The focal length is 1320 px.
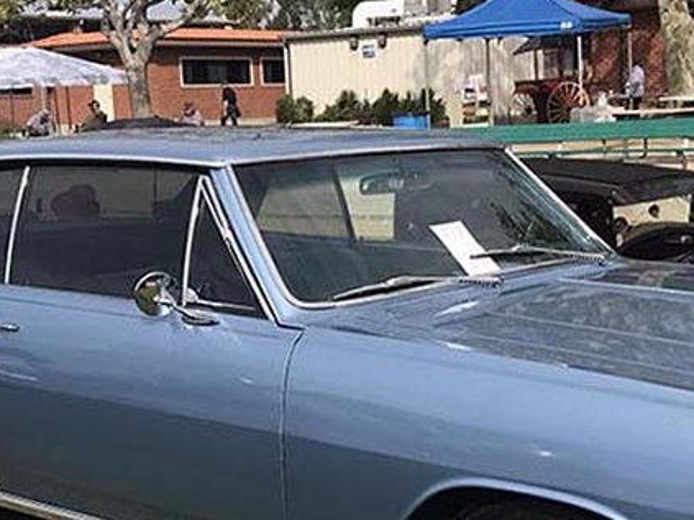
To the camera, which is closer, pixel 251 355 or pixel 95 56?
pixel 251 355

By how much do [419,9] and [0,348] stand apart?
3337 centimetres

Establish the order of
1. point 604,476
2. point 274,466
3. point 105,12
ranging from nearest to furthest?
1. point 604,476
2. point 274,466
3. point 105,12

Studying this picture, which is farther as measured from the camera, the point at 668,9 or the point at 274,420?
the point at 668,9

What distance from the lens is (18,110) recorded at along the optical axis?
47140 mm

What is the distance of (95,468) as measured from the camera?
3991mm

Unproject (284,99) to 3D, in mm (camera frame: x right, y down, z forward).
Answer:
(-1761, -4546, 38254)

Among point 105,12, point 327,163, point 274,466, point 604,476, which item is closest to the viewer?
point 604,476

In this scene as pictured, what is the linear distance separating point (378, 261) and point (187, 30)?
42.2 meters

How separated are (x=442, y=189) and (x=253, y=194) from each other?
0.74m

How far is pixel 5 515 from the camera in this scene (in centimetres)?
532

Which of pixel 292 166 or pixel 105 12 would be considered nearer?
pixel 292 166

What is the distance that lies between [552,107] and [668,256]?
1944cm

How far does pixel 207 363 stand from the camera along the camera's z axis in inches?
146

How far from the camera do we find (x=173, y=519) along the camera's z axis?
384 cm

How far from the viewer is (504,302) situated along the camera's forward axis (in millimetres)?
3895

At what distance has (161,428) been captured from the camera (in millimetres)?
3779

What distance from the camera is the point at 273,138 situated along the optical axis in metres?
4.40

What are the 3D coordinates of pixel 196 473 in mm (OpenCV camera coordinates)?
(-425, 601, 3711)

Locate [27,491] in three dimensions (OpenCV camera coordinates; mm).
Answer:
(-1035, 750, 4278)

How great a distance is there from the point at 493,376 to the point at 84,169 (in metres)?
1.80

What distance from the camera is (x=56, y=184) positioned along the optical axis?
447 cm

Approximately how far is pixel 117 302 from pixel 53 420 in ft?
1.36
